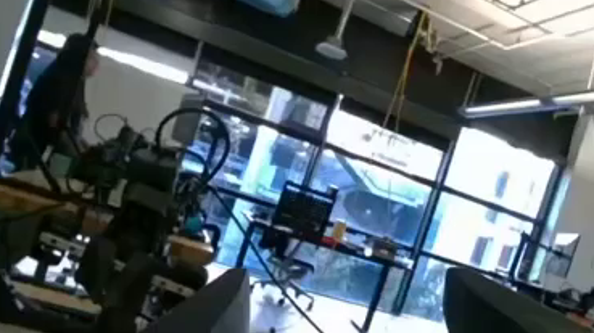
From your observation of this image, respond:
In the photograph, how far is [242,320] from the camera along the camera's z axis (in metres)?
0.09

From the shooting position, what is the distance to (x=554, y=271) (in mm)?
4165

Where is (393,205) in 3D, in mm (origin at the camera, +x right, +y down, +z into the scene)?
(902, 361, 4864)

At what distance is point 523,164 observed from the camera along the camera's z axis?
5.06 meters

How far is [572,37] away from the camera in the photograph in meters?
3.97

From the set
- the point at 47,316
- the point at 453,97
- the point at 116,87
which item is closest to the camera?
the point at 47,316

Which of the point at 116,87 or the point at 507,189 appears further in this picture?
the point at 507,189

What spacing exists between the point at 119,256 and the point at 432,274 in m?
4.59

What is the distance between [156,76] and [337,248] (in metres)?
2.07

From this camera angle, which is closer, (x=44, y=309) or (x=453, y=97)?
(x=44, y=309)

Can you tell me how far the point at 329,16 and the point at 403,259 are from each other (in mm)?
2281

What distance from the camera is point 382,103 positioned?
486.2 cm

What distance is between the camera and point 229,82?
467.2cm

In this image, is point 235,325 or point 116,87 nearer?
point 235,325

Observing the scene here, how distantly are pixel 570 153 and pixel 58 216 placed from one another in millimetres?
4704

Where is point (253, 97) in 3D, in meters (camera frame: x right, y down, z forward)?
(-0.381, -0.606, 4.701)

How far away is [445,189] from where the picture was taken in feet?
16.12

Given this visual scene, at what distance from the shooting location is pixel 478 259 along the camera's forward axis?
4.91 meters

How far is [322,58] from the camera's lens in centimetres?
475.5

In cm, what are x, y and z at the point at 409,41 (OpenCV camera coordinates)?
(103.9, -115.1, 489.1)

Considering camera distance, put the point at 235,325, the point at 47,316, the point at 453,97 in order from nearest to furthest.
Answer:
1. the point at 235,325
2. the point at 47,316
3. the point at 453,97

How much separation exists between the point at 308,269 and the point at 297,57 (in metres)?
1.86

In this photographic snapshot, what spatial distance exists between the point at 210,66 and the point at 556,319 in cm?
472.6
